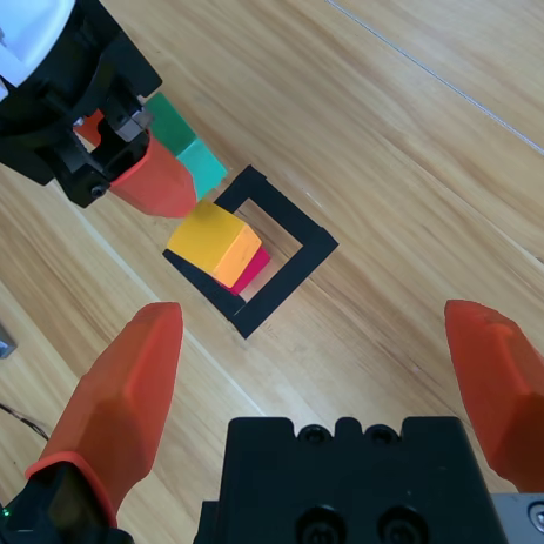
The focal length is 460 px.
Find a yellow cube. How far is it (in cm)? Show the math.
Pixel: (214, 240)
Edge pixels: (198, 267), (232, 215)
Apparent size = sqrt((232 - 198)^2 + (267 - 215)^2) = 62 px
Actual size ≈ 3.8 cm
Distance from the camera = focal length * actual size / apparent size = 460 * 3.8 / 62 = 28.2 cm
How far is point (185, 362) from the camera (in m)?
0.356
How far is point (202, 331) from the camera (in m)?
0.359
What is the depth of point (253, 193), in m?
0.374
